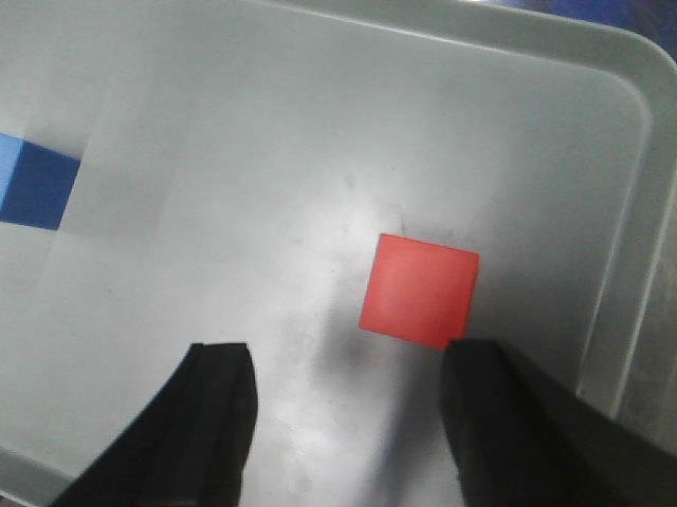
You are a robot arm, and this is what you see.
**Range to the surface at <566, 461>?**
7.6 cm

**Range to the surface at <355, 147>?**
23.1 cm

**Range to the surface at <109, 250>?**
25.8 cm

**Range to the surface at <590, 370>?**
20.0 cm

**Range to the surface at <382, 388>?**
21.7 cm

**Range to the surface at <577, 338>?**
20.3 cm

